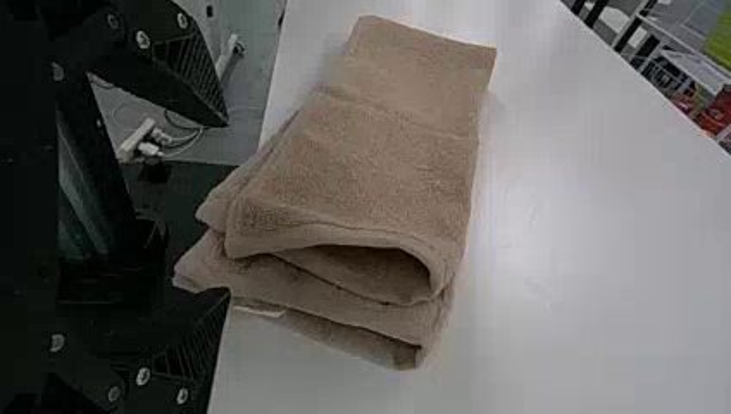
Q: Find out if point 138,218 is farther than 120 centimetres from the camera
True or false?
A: False.
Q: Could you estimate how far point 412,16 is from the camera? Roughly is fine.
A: ~60 centimetres.
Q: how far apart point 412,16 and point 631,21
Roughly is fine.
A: ~166 centimetres.
